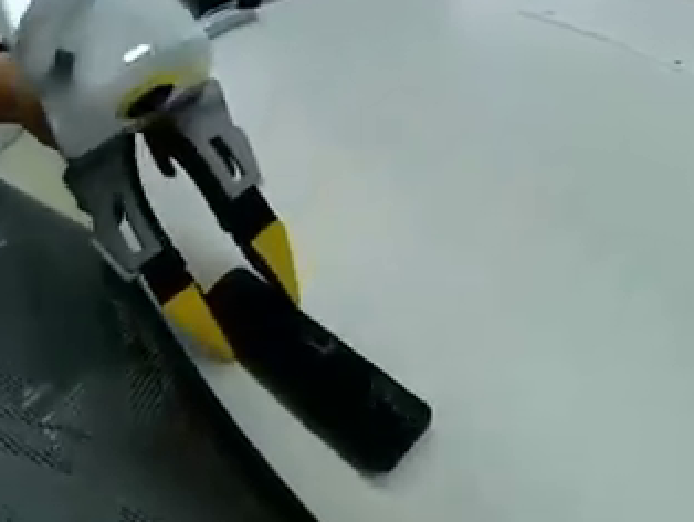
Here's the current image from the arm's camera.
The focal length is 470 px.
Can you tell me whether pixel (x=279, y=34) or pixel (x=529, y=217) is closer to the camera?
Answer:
Pixel (x=529, y=217), it seems.
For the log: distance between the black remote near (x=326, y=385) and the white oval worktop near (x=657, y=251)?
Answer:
My estimate is 0.208 meters.
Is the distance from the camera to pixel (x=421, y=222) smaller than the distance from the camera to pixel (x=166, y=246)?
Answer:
No.
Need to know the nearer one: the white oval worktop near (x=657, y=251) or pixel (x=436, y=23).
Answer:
Looks like the white oval worktop near (x=657, y=251).
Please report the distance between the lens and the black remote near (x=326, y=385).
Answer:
Close to 0.209 meters.
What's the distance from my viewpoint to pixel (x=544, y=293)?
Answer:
Close to 0.231 meters.
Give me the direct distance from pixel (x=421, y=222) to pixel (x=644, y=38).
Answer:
Close to 0.476 meters.
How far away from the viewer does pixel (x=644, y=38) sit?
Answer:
I'd estimate 0.481 meters.
